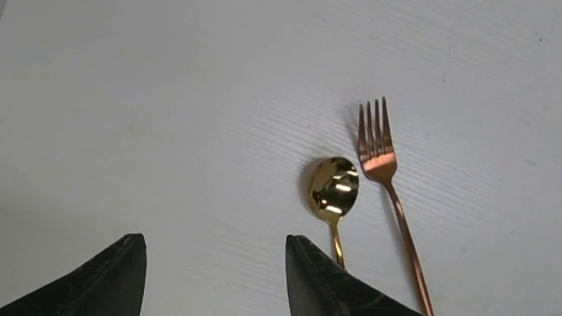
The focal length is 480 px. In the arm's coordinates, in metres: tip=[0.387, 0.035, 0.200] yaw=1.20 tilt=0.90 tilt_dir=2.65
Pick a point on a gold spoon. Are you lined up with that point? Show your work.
Gold spoon: pixel (332, 192)
Spot straight below the gripper: (182, 216)
Offset right in the picture ≈ 0.101 m
Offset up in the picture ≈ 0.016 m
Picture right, in the arm's axes = (cos(yaw), sin(yaw)) = (cos(1.20), sin(1.20)) = (0.362, 0.932)
Picture up, in the arm's axes = (-sin(yaw), cos(yaw)) = (-0.932, 0.362)
Move = offset right * picture right + offset up * picture up = 0.101 * (0.362, 0.932) + 0.016 * (-0.932, 0.362) = (0.022, 0.100) m
Goal = tip + move = (0.387, 0.035) + (0.022, 0.100) = (0.409, 0.135) m
Distance to move = sqrt(0.022^2 + 0.100^2) = 0.102 m
Lined up (within 0.02 m)? 0.102 >= 0.02, so no
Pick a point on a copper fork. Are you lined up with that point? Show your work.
Copper fork: pixel (376, 149)
Spot straight below the gripper: (182, 216)
Offset right in the picture ≈ 0.140 m
Offset up in the picture ≈ 0.047 m
Picture right, in the arm's axes = (cos(yaw), sin(yaw)) = (cos(1.20), sin(1.20)) = (0.362, 0.932)
Picture up, in the arm's axes = (-sin(yaw), cos(yaw)) = (-0.932, 0.362)
Move = offset right * picture right + offset up * picture up = 0.140 * (0.362, 0.932) + 0.047 * (-0.932, 0.362) = (0.007, 0.147) m
Goal = tip + move = (0.387, 0.035) + (0.007, 0.147) = (0.394, 0.182) m
Distance to move = sqrt(0.007^2 + 0.147^2) = 0.147 m
Lined up (within 0.02 m)? 0.147 >= 0.02, so no
